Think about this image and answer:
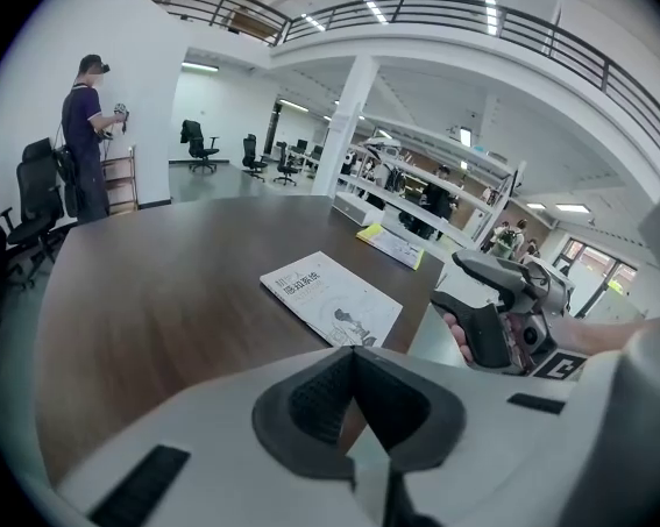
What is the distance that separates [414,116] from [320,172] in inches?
129.05

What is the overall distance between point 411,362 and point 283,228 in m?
0.553

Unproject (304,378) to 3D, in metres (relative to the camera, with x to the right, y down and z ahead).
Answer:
(-0.012, 0.052, 0.071)

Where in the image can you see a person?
[90, 132]

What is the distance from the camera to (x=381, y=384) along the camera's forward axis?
0.077 metres

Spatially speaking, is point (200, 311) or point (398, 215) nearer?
point (200, 311)

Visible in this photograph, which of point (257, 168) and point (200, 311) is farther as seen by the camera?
point (257, 168)

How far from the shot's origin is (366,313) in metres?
0.360

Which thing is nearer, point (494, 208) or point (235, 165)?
point (494, 208)

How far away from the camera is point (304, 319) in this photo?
30.9cm

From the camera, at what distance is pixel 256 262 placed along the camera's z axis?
403 mm

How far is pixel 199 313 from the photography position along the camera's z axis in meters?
0.260

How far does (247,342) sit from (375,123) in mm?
2850

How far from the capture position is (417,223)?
3.018 meters

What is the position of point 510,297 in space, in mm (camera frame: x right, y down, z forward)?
(200, 39, 137)

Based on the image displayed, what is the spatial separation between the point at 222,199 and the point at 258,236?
1.020 ft

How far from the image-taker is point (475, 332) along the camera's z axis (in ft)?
0.494

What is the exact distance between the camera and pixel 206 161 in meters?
3.335
